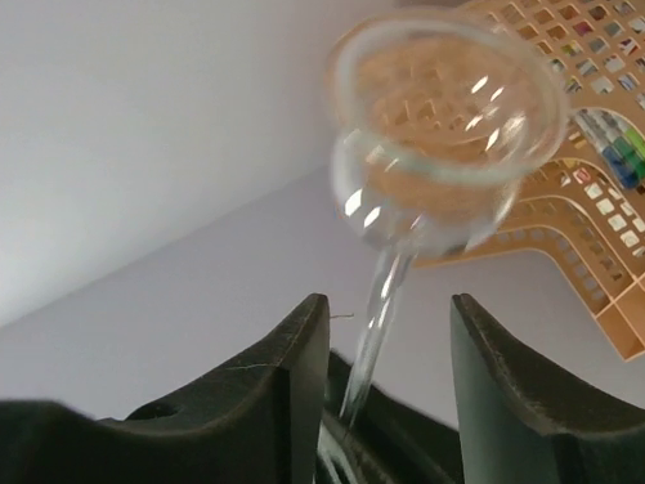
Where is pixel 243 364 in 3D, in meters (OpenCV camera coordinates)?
(-0.013, 0.021, 0.099)

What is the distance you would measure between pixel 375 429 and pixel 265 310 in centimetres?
58.1

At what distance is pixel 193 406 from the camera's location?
0.258 ft

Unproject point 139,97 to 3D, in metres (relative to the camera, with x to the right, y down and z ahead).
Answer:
(-0.162, -0.130, 0.528)

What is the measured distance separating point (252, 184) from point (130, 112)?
9.59 inches

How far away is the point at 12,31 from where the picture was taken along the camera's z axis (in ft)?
1.36

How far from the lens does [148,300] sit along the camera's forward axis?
2.600 feet

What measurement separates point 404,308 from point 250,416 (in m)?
0.69

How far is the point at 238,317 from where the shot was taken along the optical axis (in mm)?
770

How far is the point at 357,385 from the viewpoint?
0.19 meters

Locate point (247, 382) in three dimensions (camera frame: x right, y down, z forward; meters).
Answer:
(-0.011, 0.022, 0.089)

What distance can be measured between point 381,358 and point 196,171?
0.33 meters

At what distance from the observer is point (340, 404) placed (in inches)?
7.62

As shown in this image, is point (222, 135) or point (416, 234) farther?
point (222, 135)

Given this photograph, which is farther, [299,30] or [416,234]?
[299,30]

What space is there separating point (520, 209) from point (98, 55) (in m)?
0.46

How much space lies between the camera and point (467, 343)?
4.32 inches

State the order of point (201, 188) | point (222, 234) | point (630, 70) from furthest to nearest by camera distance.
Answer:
point (222, 234), point (201, 188), point (630, 70)

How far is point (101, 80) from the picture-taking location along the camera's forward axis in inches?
19.31

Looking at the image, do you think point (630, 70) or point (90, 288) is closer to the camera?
point (630, 70)

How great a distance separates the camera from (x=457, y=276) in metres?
0.75

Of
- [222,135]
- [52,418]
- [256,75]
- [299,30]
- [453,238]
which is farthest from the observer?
[222,135]

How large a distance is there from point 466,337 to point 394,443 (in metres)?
0.10
